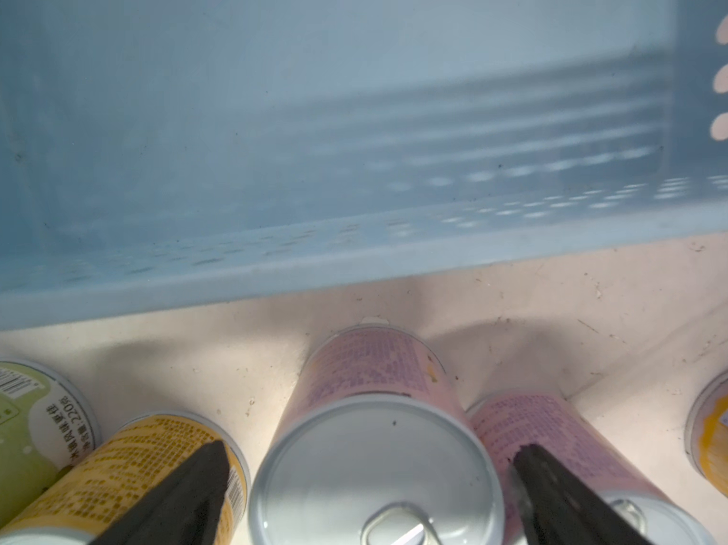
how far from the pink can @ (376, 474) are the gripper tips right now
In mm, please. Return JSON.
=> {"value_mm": 3}
